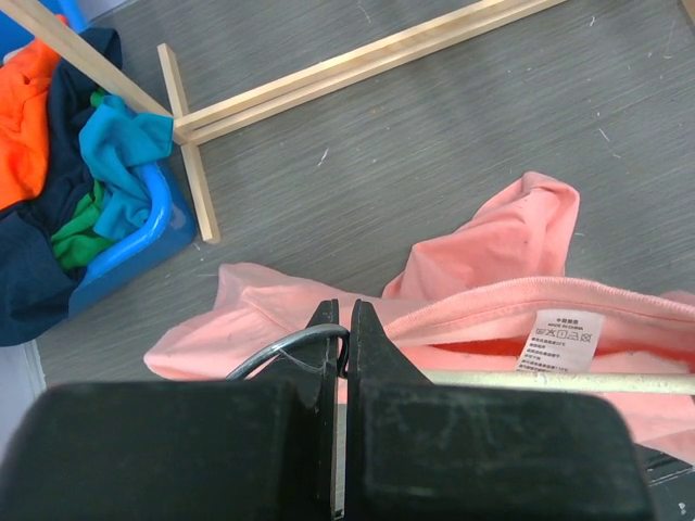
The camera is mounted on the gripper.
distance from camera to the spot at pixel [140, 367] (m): 0.507
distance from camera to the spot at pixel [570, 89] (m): 0.472
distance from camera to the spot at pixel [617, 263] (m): 0.438
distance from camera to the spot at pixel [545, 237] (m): 0.407
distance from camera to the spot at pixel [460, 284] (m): 0.423
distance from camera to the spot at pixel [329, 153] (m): 0.508
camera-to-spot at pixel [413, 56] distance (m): 0.501
